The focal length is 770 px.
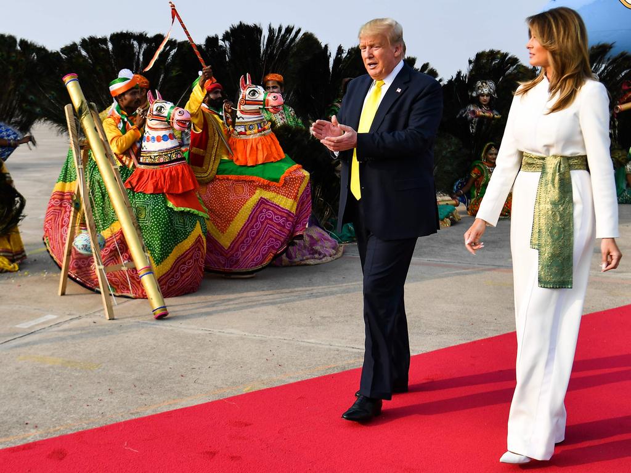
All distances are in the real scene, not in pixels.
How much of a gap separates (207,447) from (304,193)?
3498 mm

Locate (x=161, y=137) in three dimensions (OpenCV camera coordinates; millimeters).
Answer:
(-1152, -743, 5730)

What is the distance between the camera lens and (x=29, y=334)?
16.2ft

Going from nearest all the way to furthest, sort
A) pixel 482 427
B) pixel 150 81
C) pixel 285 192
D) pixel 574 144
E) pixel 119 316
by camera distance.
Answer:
1. pixel 574 144
2. pixel 482 427
3. pixel 119 316
4. pixel 285 192
5. pixel 150 81

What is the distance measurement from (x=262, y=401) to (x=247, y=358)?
28.8 inches

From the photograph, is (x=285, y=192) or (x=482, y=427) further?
(x=285, y=192)

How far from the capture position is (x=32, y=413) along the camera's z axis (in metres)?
3.65

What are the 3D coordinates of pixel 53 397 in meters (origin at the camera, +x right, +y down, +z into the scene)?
(-1.32, 0.81, 3.85)

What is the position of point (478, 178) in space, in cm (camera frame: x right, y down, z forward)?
(219, -77, 1030)

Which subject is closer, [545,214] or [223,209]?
[545,214]

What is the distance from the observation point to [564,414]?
3129mm

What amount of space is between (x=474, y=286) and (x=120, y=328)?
2.90 metres

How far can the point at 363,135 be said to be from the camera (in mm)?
3350

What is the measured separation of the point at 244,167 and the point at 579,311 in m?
3.94

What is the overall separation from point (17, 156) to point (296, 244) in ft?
57.3

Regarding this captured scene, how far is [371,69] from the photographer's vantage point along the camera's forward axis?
3467 millimetres

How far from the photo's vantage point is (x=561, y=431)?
3.20 meters

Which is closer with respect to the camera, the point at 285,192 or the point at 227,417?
the point at 227,417

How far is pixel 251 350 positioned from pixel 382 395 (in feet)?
4.34

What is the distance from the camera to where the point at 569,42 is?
2.82m

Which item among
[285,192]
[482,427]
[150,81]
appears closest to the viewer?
[482,427]

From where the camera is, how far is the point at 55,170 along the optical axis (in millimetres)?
17391

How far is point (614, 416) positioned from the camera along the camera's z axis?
3561mm
